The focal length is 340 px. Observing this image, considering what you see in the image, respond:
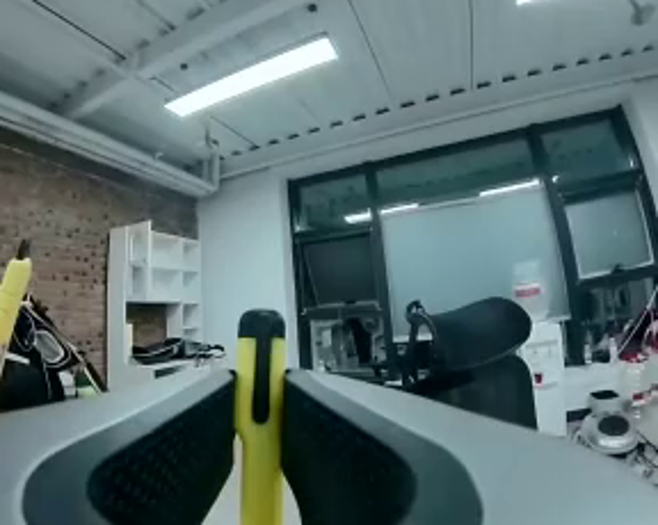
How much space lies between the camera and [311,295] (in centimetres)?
370.6

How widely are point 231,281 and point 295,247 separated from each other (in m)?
0.78

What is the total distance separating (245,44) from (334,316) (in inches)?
104.14

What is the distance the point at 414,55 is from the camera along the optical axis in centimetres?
228.1

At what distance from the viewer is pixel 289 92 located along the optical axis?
2.58m

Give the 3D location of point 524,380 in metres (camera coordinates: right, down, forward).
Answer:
(0.539, 0.331, 0.916)

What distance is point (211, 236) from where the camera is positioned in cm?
372.2

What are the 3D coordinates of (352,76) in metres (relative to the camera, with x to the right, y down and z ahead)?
(0.229, -1.439, 2.458)

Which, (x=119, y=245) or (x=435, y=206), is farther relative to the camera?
(x=435, y=206)

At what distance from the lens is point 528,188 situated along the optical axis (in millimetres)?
3026

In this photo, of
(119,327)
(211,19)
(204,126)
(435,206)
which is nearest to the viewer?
(211,19)

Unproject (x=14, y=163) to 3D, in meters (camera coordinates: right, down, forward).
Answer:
(-2.310, -0.664, 1.819)

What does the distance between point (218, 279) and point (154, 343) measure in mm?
1139

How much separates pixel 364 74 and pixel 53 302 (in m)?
3.04

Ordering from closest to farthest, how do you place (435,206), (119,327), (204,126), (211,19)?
(211,19), (119,327), (204,126), (435,206)

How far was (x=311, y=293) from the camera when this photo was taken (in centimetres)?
371.1

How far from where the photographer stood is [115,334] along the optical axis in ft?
8.23

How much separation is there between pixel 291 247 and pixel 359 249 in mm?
717

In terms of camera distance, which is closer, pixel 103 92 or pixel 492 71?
pixel 103 92

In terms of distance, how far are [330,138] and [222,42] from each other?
5.188 feet

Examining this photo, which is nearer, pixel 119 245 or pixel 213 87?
pixel 213 87

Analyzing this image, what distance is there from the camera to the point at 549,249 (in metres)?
2.92

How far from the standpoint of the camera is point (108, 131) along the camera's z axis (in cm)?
263.8
